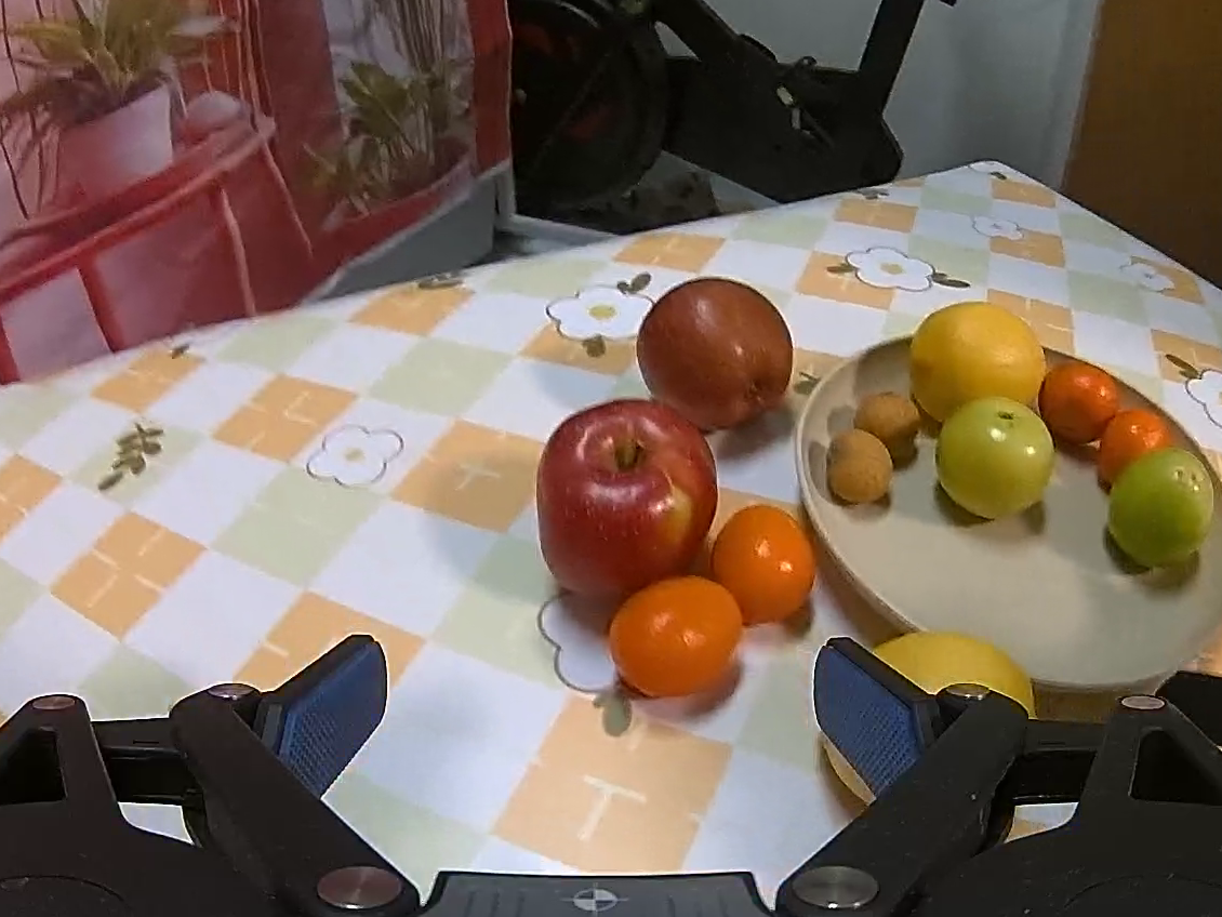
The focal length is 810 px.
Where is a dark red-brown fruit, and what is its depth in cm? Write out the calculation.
Pixel: (715, 353)
Edge pixels: (681, 284), (751, 423)
Span in pixels = sqrt((751 - 681)**2 + (423 - 284)**2) = 156 px
Real span ~ 6.3 cm
Distance from the camera = focal length * real span / span in pixels = 810 * 6.3 / 156 = 32.7 cm
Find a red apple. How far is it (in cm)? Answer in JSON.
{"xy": [625, 496], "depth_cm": 24.7}
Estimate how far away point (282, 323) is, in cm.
43.3
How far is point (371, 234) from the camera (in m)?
1.078
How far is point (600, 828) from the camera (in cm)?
21.8
